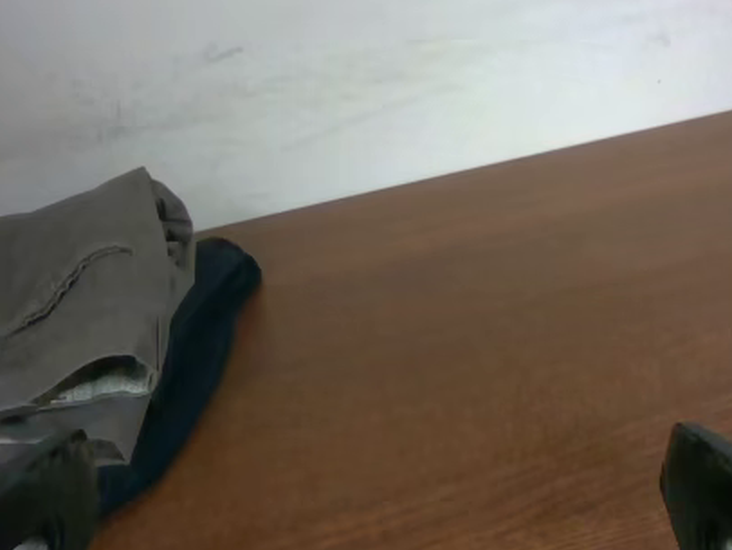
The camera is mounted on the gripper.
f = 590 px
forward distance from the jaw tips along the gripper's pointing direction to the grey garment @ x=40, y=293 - 24.6 cm
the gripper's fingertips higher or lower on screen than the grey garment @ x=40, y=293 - lower
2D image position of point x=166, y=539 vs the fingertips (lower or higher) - lower
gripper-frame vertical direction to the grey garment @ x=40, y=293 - down
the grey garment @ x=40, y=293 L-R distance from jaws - left: 21.6 cm
